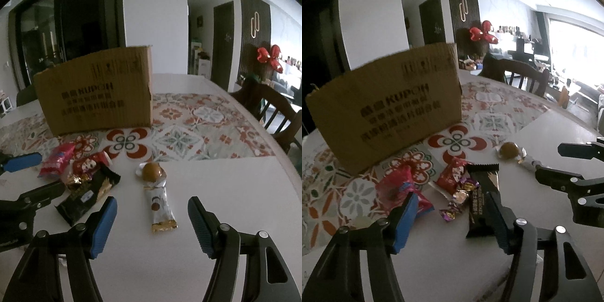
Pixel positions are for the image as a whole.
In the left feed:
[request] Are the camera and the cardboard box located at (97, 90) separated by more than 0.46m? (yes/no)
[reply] no
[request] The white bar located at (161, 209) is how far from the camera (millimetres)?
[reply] ~144mm
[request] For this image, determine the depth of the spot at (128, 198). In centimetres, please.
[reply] ~16.5cm
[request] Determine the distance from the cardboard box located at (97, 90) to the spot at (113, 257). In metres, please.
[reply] ~0.241m
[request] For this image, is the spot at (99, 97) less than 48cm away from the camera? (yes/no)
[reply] yes
